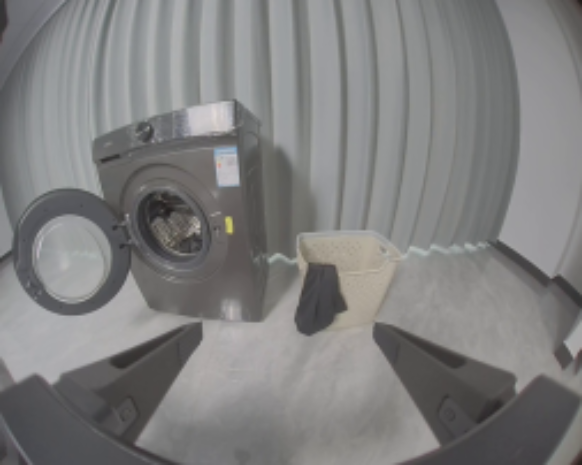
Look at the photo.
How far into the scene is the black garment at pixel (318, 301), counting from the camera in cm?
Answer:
57.5 centimetres
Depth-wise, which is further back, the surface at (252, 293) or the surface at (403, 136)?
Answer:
the surface at (403, 136)
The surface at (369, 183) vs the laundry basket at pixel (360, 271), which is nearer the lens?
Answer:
the laundry basket at pixel (360, 271)
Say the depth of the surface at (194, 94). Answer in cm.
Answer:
80.6 centimetres
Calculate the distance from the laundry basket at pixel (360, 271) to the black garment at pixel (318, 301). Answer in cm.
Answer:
17.9 centimetres
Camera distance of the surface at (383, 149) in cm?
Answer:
96.3 centimetres
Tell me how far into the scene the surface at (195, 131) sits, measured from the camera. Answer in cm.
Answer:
42.4 centimetres
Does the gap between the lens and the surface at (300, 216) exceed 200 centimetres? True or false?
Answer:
false
